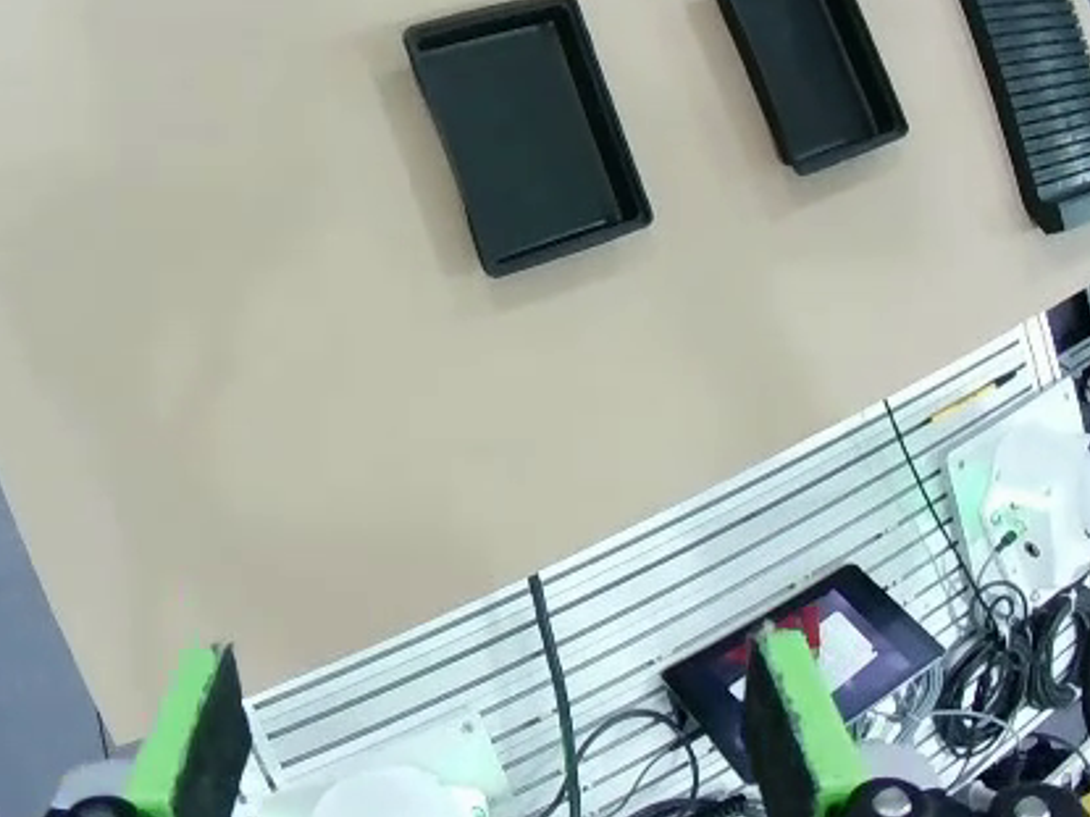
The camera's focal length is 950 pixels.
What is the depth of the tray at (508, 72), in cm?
70.5
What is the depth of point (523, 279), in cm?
69.2
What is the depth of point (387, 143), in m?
0.663
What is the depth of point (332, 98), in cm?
65.2
